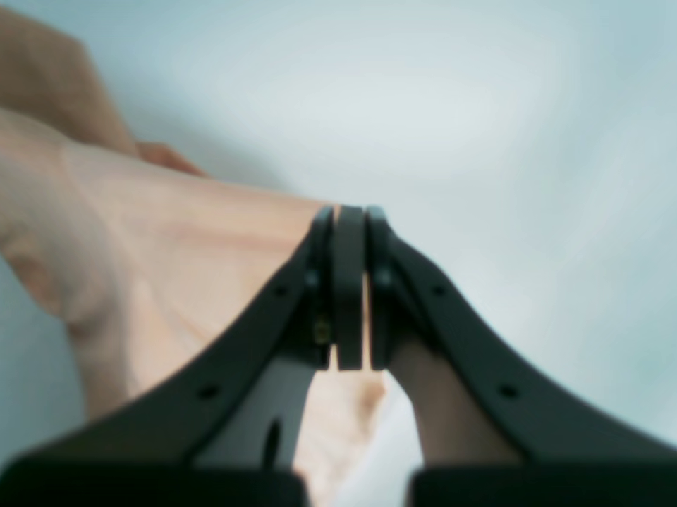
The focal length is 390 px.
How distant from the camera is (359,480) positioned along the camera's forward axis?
0.904 feet

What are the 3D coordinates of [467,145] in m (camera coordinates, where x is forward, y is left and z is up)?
(0.322, -0.110, 0.092)

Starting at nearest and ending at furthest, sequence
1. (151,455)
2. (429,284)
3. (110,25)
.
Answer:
1. (151,455)
2. (429,284)
3. (110,25)

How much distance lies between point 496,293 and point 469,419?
0.817ft

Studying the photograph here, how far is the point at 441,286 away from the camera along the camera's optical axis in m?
0.084

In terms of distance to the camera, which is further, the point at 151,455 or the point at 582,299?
the point at 582,299

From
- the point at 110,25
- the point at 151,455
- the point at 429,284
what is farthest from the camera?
the point at 110,25

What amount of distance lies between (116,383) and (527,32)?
1.486 ft

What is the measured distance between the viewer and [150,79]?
383 millimetres

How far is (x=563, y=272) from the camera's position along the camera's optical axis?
0.933 ft

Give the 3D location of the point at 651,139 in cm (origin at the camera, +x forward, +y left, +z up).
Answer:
(29.8, -25.5, 9.3)

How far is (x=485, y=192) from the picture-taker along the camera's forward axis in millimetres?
310

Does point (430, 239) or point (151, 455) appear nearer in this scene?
point (151, 455)

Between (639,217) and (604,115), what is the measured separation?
3.61 inches

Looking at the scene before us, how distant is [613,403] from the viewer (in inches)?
10.12

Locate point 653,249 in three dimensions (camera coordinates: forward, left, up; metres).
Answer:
(0.278, -0.239, 0.003)

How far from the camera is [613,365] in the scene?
0.863 ft

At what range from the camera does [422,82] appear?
13.46 inches

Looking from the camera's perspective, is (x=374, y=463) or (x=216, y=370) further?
(x=374, y=463)

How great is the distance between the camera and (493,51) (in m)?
0.338

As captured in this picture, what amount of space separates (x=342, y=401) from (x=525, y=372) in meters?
0.249

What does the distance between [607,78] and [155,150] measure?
398mm

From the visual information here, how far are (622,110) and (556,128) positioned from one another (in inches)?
2.23
